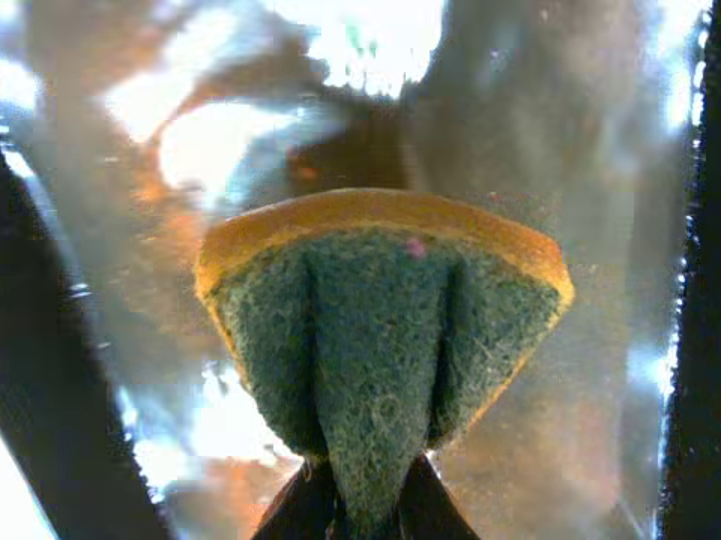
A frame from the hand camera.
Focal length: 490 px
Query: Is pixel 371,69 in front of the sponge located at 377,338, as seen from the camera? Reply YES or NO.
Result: NO
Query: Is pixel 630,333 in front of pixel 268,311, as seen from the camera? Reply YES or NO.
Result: NO
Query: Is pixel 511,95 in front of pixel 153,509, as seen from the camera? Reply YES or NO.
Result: YES
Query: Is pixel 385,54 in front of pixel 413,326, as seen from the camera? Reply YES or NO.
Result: NO
